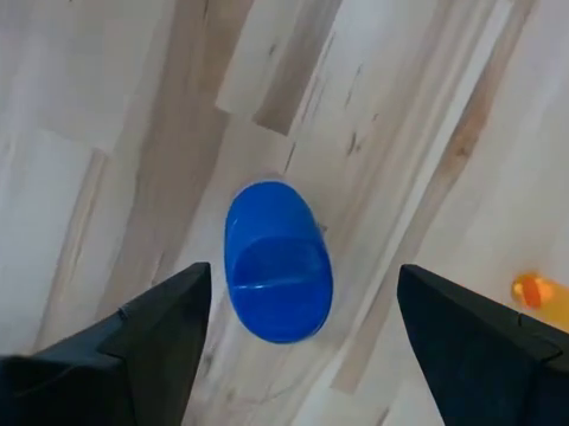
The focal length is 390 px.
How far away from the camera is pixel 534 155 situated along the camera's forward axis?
0.224 meters

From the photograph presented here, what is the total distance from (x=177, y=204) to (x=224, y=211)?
0.090 feet

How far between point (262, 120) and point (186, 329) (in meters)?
0.152

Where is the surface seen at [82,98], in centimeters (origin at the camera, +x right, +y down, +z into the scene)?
(-11.1, -6.3, 20.8)

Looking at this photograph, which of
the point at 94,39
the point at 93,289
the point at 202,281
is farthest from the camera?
the point at 93,289

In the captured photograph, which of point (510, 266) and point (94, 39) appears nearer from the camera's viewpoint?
point (94, 39)

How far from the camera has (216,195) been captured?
0.221 meters

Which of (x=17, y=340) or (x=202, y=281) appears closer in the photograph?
(x=202, y=281)

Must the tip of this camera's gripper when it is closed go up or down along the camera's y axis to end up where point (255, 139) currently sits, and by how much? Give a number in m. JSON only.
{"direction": "up", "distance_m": 0.061}

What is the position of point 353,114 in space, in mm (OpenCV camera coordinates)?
(39, -55, 216)

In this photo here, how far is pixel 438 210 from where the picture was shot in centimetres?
22.8

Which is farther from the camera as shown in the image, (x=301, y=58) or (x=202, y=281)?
(x=301, y=58)

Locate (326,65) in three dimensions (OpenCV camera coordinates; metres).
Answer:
(0.023, -0.081, 0.210)

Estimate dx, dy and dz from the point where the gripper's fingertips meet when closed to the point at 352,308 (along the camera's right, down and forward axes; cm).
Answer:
(3.4, 3.9, 12.8)

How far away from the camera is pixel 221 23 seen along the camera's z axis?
20.4 centimetres

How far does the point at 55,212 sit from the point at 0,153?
4.3cm

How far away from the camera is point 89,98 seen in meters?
0.208

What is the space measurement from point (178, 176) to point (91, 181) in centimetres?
4.9

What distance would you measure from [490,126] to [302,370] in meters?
0.185

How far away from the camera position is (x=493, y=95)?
0.217 meters

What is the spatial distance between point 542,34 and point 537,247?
122mm

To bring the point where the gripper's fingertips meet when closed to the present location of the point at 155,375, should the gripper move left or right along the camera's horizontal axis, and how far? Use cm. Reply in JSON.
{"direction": "left", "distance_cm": 3.1}

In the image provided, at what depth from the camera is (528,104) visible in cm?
21.9

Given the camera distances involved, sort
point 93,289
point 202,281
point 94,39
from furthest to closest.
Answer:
point 93,289 > point 94,39 > point 202,281

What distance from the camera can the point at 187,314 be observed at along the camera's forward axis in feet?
0.271

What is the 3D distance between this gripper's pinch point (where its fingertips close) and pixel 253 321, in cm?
3.9

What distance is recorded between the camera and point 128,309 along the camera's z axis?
0.074 metres
